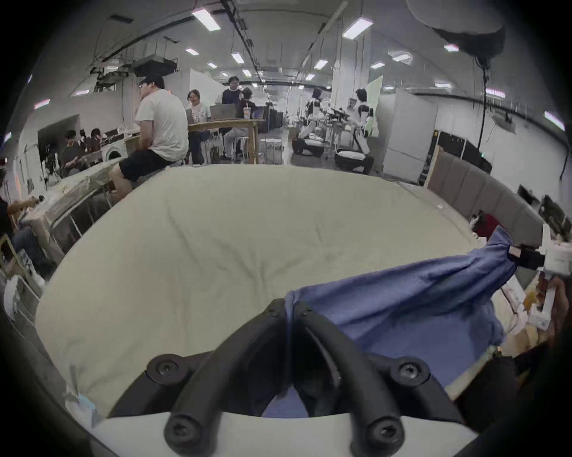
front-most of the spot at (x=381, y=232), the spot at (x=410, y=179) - the spot at (x=381, y=232)
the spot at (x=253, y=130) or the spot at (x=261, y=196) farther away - the spot at (x=253, y=130)
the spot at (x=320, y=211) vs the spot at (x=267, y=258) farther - the spot at (x=320, y=211)
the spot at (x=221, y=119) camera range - 63.3 in
